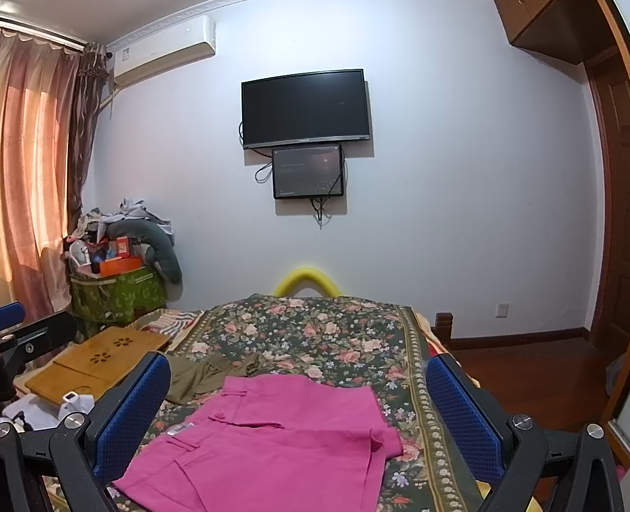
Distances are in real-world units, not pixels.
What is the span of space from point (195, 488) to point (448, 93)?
2.019 meters

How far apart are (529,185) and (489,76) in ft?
2.410

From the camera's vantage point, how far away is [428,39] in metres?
1.466

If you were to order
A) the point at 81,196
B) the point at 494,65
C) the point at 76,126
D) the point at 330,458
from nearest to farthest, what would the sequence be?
the point at 330,458 → the point at 494,65 → the point at 76,126 → the point at 81,196

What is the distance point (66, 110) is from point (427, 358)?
263.9 cm

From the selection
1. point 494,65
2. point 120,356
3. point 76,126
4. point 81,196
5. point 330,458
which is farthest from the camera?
point 81,196

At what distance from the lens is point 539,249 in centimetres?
159.8

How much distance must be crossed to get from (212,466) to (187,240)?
1.801m

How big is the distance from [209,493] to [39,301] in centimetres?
186.5

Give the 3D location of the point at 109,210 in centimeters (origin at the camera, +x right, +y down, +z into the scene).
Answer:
(-158.3, -38.0, 195.7)

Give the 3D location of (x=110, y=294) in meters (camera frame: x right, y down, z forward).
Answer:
(-1.223, 0.220, 1.519)

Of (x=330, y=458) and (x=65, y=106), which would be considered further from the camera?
(x=65, y=106)

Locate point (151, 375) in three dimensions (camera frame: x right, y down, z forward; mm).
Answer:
(-57, 41, 89)

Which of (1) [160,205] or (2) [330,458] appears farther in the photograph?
(1) [160,205]

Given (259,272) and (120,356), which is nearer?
(120,356)

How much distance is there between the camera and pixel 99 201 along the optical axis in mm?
1958

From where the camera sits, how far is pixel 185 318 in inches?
49.43

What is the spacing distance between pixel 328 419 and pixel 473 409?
0.469 m

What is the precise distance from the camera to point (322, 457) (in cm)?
37.0

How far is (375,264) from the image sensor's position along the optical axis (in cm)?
176.5

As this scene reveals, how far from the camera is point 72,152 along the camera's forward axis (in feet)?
5.300

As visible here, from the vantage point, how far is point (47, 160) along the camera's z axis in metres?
1.409

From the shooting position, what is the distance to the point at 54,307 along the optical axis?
1.409 metres
